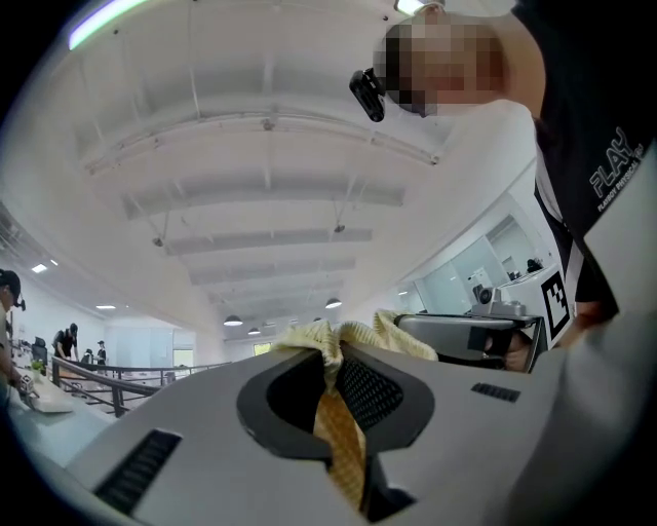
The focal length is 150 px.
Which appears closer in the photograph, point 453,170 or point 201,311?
point 453,170

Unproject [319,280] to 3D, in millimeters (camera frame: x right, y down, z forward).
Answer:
(-328, 635, 5769)

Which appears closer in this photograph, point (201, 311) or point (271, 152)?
point (271, 152)

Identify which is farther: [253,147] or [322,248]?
[322,248]

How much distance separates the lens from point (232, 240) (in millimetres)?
3399

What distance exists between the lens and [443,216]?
2441 mm

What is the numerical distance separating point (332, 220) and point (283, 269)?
233.1 cm

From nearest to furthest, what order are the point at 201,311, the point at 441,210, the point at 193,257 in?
the point at 441,210 → the point at 193,257 → the point at 201,311

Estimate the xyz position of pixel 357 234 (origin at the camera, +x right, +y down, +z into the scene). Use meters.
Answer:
(0.837, -0.842, 4.345)

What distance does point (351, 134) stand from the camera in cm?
176.7

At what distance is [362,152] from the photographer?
2230 millimetres

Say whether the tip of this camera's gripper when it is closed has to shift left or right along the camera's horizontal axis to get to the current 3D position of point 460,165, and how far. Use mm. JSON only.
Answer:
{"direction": "right", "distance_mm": 2229}

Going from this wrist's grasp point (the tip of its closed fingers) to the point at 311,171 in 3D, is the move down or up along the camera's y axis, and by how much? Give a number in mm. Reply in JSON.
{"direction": "up", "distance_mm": 1643}

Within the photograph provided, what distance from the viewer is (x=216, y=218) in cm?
272.9

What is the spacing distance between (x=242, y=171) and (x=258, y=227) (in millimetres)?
1407

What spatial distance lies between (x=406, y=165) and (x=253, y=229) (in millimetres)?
3490

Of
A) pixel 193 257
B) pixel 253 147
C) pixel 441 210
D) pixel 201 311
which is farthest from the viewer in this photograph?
pixel 201 311

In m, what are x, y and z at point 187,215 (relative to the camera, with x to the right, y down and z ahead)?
(-2.806, -0.974, 2.376)

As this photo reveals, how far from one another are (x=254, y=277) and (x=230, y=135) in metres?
3.861

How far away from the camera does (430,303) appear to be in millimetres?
4746

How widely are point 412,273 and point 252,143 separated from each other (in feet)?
13.470

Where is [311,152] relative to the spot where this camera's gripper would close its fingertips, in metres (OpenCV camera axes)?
(-0.272, -1.796, 1.997)

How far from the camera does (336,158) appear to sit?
2.282 m

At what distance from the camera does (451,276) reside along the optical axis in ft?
13.428

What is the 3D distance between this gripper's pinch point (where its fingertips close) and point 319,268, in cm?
506.6

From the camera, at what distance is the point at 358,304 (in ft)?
19.991

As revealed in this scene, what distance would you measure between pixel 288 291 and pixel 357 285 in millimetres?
2682
